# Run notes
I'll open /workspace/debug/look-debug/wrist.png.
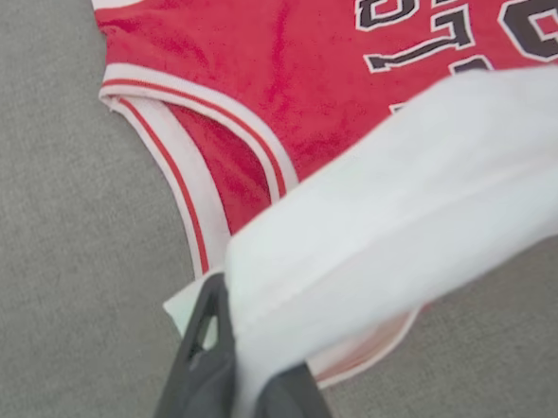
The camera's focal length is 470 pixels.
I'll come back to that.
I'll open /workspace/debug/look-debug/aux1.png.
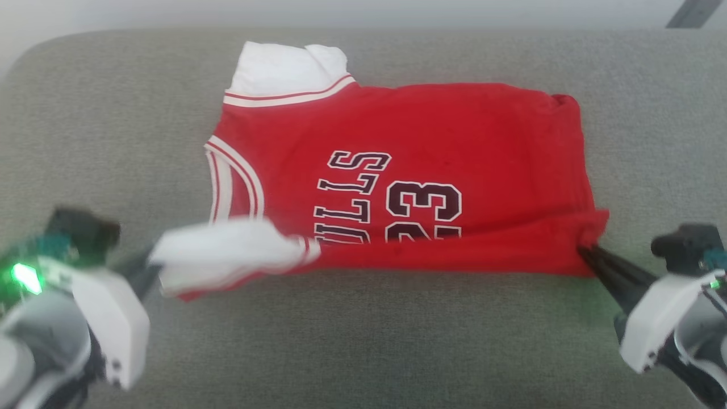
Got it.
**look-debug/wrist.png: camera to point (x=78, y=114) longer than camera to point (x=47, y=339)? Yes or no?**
yes

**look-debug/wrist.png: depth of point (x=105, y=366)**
0.231 meters

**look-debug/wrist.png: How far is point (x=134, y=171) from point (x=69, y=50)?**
0.102 meters

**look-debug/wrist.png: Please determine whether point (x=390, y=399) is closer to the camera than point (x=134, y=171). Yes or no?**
yes

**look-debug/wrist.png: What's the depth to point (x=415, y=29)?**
0.266 meters

